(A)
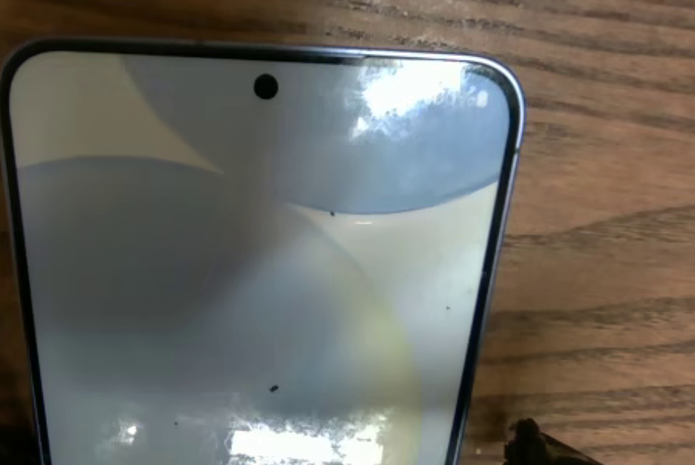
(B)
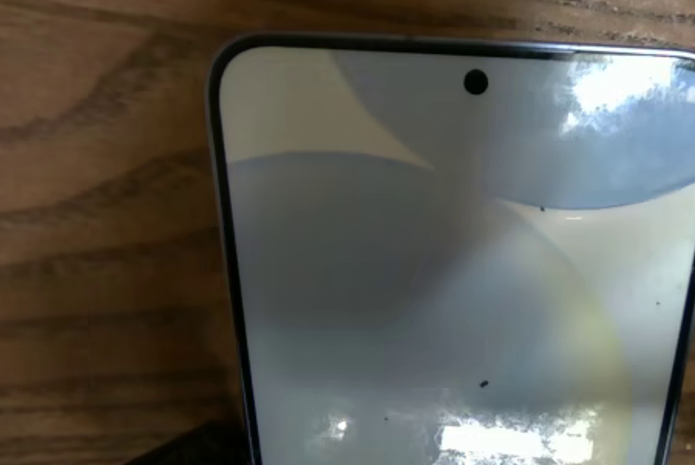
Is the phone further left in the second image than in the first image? No.
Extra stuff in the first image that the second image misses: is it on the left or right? Right.
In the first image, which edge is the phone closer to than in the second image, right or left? Left.
